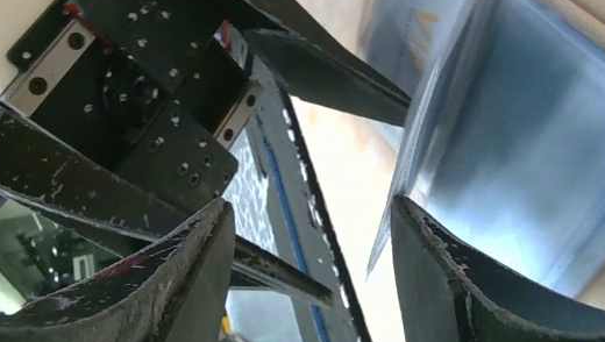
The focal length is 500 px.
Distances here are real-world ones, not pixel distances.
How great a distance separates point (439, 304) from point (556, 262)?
2.39 inches

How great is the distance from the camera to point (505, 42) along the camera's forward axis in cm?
14.3

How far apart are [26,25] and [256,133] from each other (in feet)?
0.970

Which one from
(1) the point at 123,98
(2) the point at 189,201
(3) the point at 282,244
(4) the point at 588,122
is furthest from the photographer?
(3) the point at 282,244

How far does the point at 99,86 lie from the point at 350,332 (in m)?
0.225

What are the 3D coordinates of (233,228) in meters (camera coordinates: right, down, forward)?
(-0.019, 0.016, 0.142)

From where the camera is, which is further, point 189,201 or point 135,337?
point 189,201

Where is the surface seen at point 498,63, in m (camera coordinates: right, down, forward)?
(0.059, -0.032, 0.147)

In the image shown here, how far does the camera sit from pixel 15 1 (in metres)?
0.167

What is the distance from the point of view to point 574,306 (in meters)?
0.073

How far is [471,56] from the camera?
0.518ft

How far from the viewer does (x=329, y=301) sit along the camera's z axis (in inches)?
7.02

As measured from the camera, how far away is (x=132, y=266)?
3.65 inches

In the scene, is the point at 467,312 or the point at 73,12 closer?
the point at 467,312

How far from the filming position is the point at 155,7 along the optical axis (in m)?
0.184

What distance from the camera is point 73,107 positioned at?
7.11 inches

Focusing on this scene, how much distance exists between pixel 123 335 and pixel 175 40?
0.147m

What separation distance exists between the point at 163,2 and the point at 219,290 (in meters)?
0.113

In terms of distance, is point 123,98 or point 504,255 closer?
point 504,255

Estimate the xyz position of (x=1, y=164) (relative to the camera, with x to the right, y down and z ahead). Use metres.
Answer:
(-0.087, -0.002, 0.149)

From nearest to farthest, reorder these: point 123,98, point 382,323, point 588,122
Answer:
point 588,122
point 123,98
point 382,323

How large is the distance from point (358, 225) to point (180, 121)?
13.0 centimetres

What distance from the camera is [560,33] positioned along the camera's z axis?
123mm
